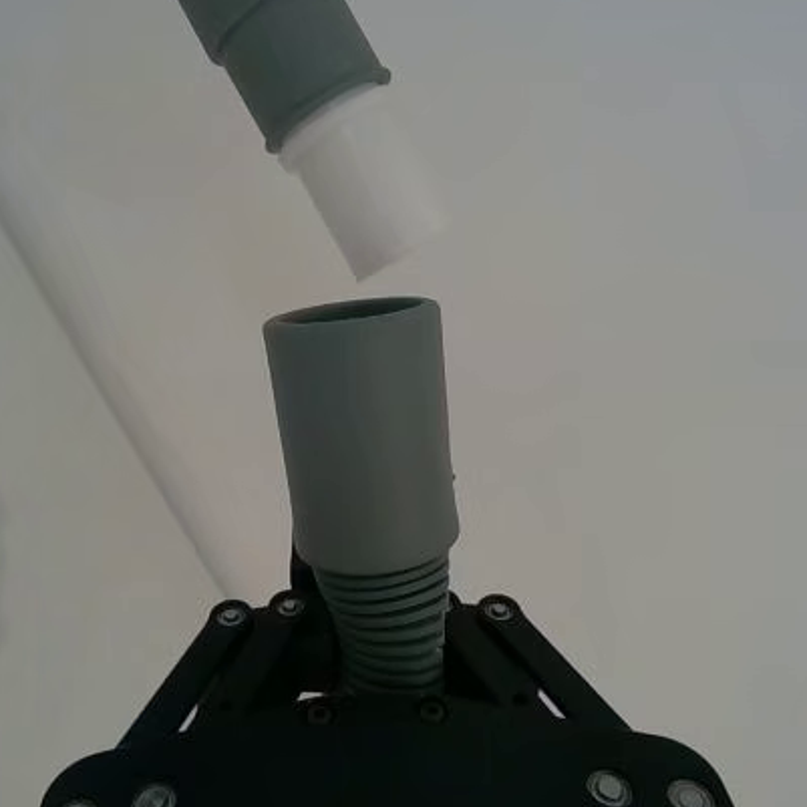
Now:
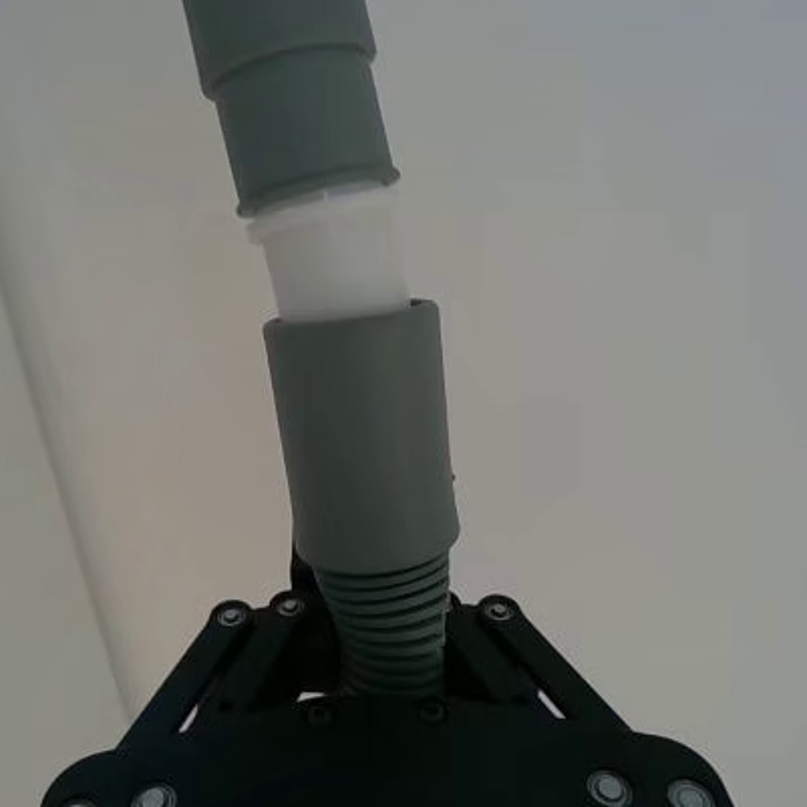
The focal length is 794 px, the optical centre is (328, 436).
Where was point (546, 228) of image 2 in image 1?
[550, 150]
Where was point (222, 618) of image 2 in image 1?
on the gripper
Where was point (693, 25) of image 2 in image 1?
out of view
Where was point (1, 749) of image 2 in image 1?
hidden
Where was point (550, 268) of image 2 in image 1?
[565, 185]
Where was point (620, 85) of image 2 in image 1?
out of view
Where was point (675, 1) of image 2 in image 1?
out of view
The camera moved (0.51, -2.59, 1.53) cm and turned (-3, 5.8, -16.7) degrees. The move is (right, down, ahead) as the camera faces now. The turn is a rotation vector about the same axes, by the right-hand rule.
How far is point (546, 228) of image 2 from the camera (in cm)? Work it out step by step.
Match in image 1: (550, 150)
Lens distortion: small
With the camera's turn undone = (550, 150) rotated by (3, -5.8, 16.7) degrees = (547, 176)
Parallax in y = 176 - 228 = -52 px
Pixels from centre = 176 - 436 = -260 px
Depth = (focal length * move down - pixels from centre * move ahead) / parallax = (794 * (-2.59) - (-260) * 1.53) / (-52) = (-2056.46 - (-397.8)) / (-52) = -1658.66 / (-52) = 31.9 cm
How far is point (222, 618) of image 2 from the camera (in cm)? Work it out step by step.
Match in image 1: it moves with the camera, so can't triangulate
Depth by eye ≈ 14.8 cm
